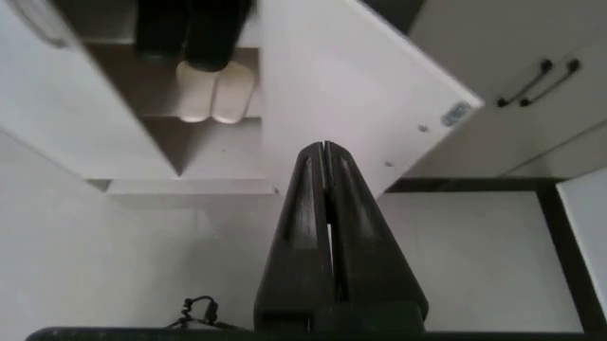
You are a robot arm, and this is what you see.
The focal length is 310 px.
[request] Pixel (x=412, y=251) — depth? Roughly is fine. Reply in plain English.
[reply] Estimated at 111 cm.
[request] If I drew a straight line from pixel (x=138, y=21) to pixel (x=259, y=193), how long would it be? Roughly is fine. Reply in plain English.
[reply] Approximately 59 cm.
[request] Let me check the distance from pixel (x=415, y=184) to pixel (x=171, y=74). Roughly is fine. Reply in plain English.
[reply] About 85 cm.
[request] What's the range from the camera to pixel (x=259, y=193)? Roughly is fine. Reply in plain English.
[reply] Estimated at 99 cm.
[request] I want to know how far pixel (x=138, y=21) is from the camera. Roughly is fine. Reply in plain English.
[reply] It's 52 cm away.
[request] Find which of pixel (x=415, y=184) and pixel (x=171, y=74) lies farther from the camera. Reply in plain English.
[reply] Pixel (x=415, y=184) is farther.
